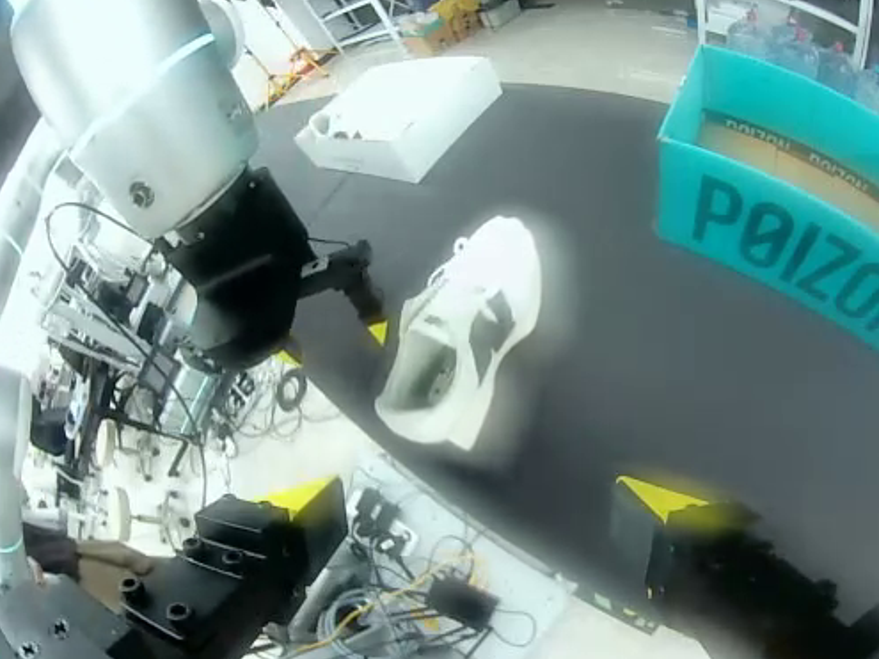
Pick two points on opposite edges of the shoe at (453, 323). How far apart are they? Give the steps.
Physical span ≈ 12.4 cm
Opposite edges: (406, 300), (509, 352)
Span in pixels = √((509 − 406)² + (352 − 300)²) = 115 px
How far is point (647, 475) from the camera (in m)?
0.337
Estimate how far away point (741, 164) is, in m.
0.252
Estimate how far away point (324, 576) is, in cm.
85.5
